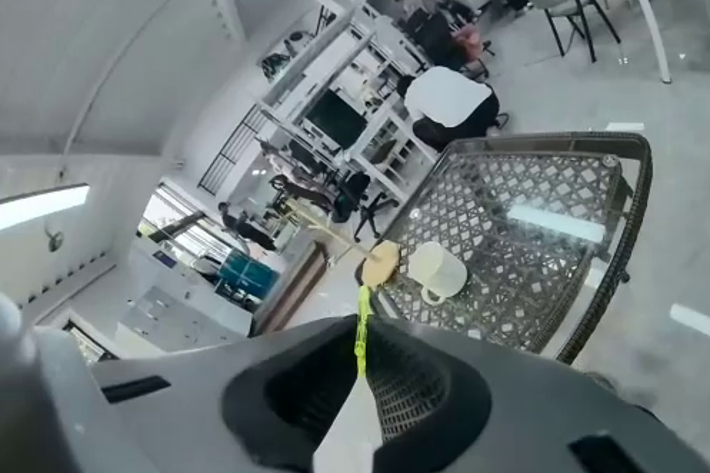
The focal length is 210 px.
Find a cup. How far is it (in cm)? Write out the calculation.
Pixel: (433, 266)
Edges: (414, 252), (456, 294)
Size in pixels = √((456 - 414)² + (294 - 252)²) = 59 px
Physical size ≈ 11.0 cm
Depth = focal length × physical size / size in pixels = 210 × 11.0 / 59 = 39.2 cm
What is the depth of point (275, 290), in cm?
307.9
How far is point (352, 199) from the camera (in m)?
1.92
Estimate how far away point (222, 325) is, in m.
2.45
